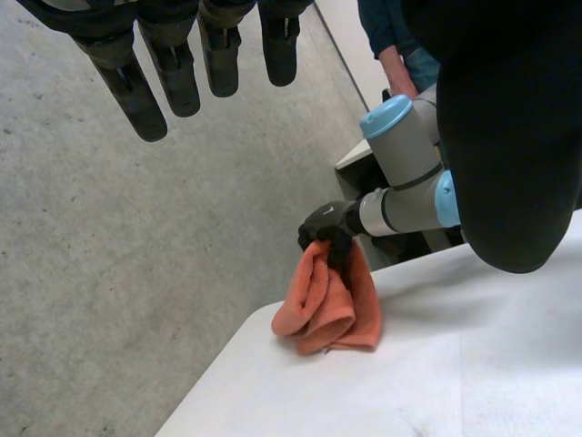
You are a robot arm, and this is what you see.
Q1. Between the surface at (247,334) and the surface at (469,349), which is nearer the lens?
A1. the surface at (469,349)

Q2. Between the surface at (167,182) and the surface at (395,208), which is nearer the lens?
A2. the surface at (395,208)

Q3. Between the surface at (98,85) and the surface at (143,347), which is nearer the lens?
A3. the surface at (143,347)

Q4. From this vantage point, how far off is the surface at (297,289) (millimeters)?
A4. about 577 mm

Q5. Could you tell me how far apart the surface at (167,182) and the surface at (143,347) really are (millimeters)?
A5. about 392 mm

